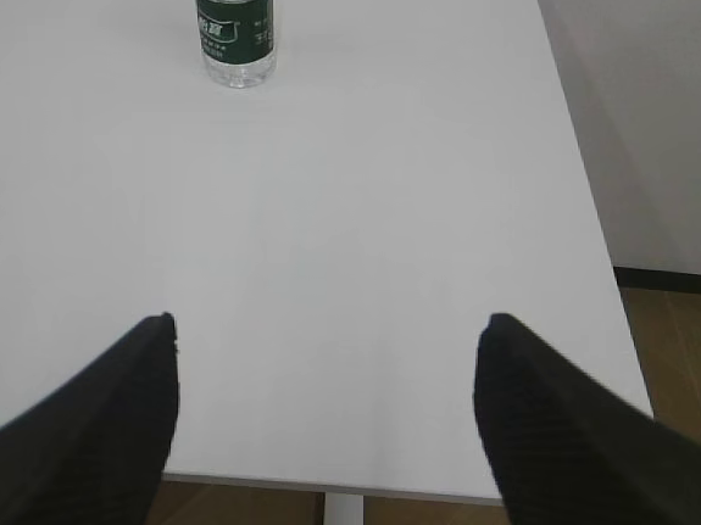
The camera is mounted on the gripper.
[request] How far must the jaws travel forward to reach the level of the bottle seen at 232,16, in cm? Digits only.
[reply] 35.2
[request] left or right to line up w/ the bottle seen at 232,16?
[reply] left
